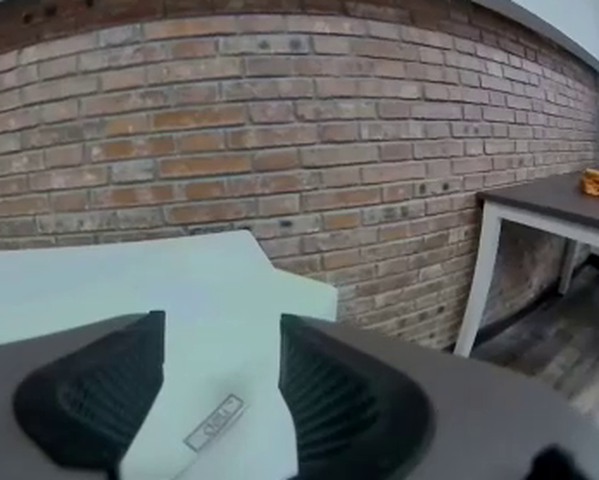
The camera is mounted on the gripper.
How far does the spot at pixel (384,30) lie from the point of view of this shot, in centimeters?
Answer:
About 63.3 cm
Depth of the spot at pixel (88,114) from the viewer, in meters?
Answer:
About 0.444 m
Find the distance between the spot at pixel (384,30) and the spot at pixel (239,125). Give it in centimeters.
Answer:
About 53.1 cm
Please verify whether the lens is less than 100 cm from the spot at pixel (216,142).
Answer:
Yes
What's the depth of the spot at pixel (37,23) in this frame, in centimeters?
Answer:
About 29.3 cm
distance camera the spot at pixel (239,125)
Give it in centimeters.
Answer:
About 58.6 cm
